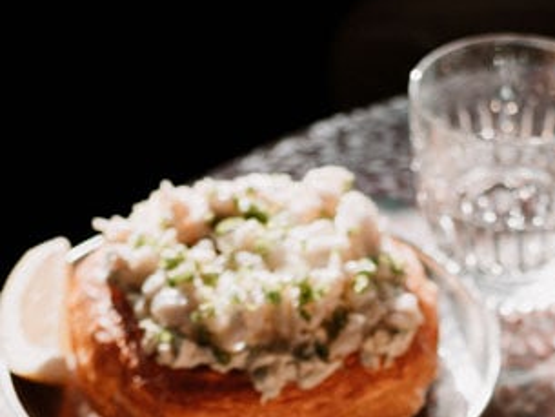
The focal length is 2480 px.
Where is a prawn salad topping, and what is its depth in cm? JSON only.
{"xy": [262, 277], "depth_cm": 95.9}
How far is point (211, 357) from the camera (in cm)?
95.2
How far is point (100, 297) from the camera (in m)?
0.987
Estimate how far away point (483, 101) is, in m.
1.131
